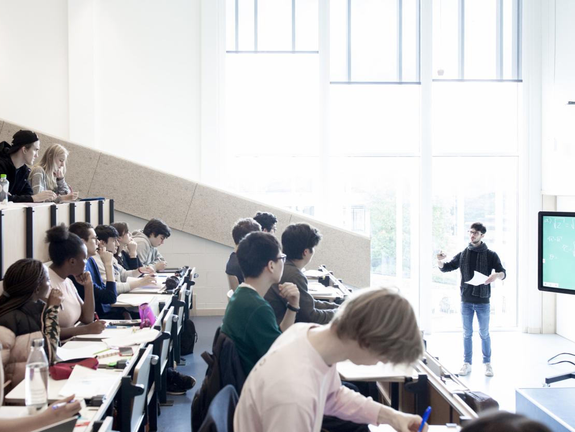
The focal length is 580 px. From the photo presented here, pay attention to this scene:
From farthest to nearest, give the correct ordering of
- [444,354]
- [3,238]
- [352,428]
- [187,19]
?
[187,19], [444,354], [3,238], [352,428]

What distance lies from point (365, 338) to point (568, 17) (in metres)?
8.00

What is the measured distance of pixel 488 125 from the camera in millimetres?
9027

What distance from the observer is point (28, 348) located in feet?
8.80

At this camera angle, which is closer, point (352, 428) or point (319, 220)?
point (352, 428)

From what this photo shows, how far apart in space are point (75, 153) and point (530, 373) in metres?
5.96

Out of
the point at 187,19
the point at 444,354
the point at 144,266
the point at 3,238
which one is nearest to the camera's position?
the point at 3,238

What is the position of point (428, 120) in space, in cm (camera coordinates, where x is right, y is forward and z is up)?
(216, 886, 145)

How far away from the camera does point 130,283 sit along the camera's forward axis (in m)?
4.93

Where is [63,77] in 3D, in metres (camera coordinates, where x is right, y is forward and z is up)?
(-3.36, 8.67, 2.08)

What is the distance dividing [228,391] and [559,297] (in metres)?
7.83

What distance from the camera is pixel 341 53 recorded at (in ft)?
29.4

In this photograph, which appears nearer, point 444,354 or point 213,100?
point 444,354

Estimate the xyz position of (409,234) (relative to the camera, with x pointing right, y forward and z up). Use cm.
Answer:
(190, 903, -29)

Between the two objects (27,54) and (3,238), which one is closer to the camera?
(3,238)

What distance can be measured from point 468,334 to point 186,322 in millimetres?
3179

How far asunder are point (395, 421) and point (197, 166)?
7.35 metres

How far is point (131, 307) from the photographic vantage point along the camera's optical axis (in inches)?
174

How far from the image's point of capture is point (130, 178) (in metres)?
7.28

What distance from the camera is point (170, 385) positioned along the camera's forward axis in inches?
190

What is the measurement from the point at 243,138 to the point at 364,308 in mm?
7556

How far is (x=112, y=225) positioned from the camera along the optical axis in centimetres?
514

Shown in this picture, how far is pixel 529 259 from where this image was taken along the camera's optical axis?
345 inches
